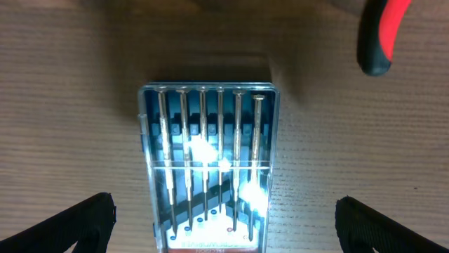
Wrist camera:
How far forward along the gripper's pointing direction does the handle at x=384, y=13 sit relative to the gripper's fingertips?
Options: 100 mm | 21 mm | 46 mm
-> 46 mm
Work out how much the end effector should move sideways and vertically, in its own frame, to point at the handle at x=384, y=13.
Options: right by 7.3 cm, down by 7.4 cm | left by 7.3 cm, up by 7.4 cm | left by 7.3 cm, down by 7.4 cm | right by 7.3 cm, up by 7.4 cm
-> right by 7.3 cm, up by 7.4 cm
